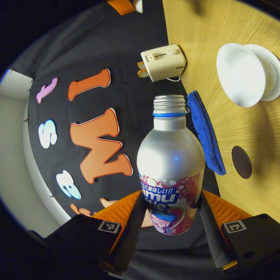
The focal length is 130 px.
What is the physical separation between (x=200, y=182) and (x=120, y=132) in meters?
0.530

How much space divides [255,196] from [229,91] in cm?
26.7

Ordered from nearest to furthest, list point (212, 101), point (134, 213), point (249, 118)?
point (134, 213) → point (249, 118) → point (212, 101)

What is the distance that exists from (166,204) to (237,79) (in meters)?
0.162

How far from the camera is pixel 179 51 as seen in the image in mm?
335

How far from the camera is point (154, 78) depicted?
488mm

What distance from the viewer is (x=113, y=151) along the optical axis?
2.032 feet

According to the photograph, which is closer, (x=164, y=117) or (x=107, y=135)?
(x=164, y=117)

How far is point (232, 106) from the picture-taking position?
198 mm

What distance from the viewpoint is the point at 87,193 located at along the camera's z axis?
0.702m

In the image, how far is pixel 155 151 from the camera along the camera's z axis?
0.092 metres

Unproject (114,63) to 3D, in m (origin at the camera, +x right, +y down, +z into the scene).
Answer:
(-0.167, -0.455, 0.546)

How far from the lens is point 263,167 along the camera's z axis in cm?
13.1

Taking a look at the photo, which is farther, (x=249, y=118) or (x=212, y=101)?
(x=212, y=101)

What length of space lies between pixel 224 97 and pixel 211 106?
0.106 metres

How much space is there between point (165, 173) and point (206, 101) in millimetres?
375

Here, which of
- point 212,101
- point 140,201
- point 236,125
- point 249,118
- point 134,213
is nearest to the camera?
point 134,213

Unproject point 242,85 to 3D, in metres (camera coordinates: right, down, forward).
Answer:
(0.099, -0.066, 0.083)

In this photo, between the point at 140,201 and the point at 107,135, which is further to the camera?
the point at 107,135

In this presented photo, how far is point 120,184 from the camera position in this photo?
0.637 metres

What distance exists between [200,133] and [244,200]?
344 mm

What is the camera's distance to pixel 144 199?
0.124m

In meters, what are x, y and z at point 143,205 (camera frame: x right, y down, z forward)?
(-0.001, 0.078, 0.114)
